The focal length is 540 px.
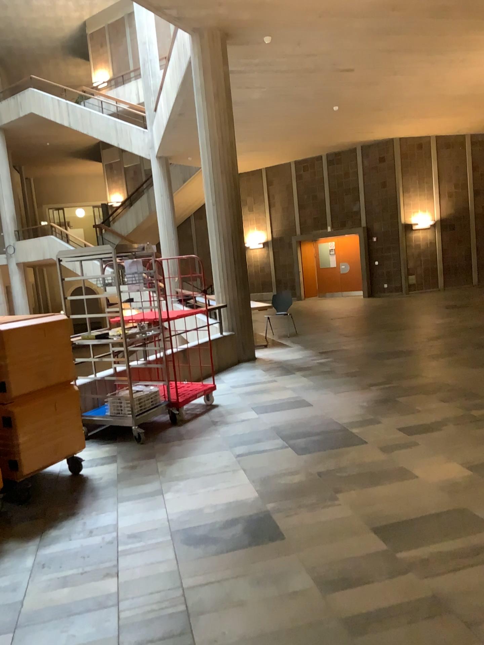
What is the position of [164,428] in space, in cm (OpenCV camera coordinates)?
(-73, 99, 495)

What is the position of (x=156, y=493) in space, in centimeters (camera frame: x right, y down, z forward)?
(-59, 118, 365)

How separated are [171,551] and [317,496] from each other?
1.01 metres

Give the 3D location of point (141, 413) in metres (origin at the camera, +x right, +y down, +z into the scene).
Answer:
(-0.95, 0.86, 4.98)

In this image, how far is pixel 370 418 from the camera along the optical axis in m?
4.77

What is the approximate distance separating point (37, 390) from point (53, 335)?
0.41m

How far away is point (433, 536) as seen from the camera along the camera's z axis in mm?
2803

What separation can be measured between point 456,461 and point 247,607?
2.01 metres

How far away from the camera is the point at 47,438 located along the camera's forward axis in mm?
3867

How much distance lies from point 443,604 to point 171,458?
8.07 feet

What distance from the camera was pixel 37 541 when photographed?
3152 millimetres

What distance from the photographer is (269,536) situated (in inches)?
117

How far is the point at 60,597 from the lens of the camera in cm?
259

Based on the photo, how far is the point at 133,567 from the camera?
2.77 metres

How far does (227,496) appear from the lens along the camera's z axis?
3518 mm

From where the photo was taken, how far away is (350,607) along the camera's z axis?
2.31m
